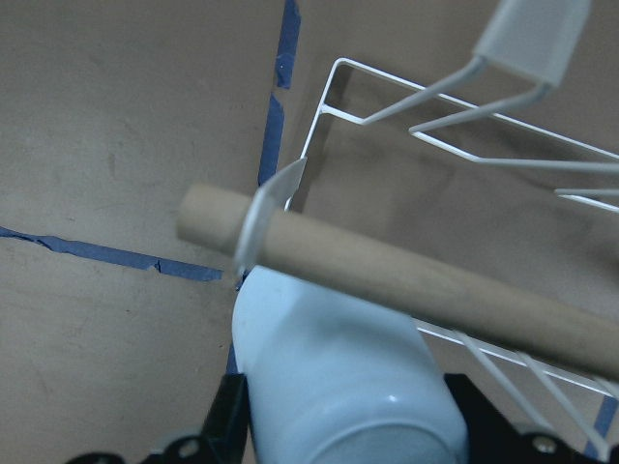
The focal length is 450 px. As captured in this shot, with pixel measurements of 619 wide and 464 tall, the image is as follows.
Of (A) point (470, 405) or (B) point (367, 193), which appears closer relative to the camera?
(A) point (470, 405)

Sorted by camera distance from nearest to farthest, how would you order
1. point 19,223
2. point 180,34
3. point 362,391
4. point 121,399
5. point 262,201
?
1. point 262,201
2. point 362,391
3. point 180,34
4. point 19,223
5. point 121,399

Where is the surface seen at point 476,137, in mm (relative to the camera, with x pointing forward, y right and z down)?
(252, 91, -52)

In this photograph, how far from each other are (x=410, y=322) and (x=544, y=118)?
0.166 meters

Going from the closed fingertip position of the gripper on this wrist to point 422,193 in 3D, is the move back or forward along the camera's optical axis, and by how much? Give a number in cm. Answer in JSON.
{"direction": "forward", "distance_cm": 10.1}

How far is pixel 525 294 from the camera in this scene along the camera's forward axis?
94mm

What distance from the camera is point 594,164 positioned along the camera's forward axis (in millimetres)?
251

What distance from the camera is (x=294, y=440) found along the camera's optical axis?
0.369 feet

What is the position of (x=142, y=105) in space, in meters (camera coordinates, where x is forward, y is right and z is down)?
(0.261, -0.101, -0.072)

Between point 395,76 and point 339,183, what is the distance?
0.066 meters

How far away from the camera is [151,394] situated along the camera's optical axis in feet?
0.986

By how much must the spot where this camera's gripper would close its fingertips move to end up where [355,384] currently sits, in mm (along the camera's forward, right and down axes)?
(-43, 0, -20)

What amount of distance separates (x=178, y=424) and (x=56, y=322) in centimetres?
10.6

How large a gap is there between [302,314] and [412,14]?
0.184m

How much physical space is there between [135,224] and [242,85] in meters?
0.107

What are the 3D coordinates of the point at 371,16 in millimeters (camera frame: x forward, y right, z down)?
(243, 31, -116)

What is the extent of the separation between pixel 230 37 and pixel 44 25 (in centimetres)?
10.9

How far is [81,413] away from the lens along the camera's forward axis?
1.006ft

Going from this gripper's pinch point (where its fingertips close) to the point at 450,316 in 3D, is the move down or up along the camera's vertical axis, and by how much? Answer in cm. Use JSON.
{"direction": "up", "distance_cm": 4.2}

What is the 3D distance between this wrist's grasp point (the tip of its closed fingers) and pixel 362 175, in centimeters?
13.7

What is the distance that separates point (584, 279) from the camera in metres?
0.266

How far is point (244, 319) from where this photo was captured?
0.538 feet

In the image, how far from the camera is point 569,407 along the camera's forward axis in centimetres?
28.2

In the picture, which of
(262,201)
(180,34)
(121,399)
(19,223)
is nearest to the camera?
(262,201)

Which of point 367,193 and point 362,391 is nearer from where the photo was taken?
point 362,391

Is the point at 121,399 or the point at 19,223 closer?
the point at 19,223

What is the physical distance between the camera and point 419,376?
0.123m
